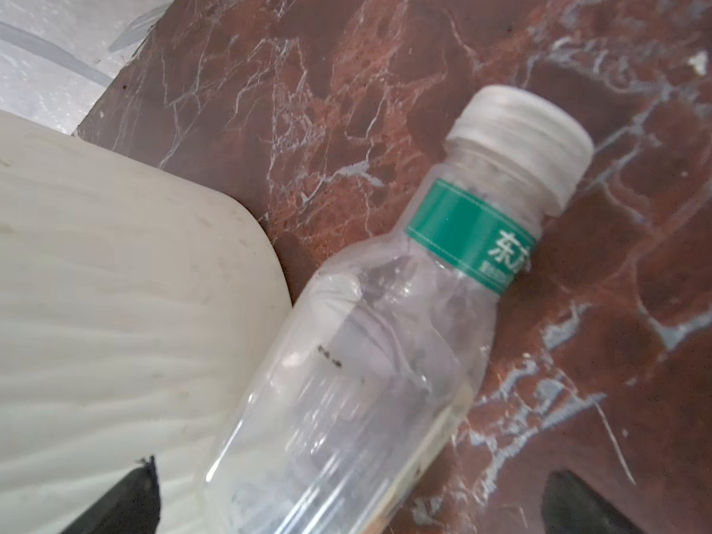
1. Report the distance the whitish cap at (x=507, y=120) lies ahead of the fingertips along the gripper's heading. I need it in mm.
roughly 53 mm
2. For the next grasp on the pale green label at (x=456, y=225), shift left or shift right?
right
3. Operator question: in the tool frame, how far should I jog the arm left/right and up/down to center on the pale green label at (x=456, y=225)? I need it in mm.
33 mm to the right, 44 mm up
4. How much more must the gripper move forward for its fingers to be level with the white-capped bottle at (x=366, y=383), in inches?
roughly 0.9 in
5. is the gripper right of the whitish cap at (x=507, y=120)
no
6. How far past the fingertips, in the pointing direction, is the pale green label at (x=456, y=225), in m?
roughly 0.044 m
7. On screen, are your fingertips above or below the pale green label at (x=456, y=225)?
below
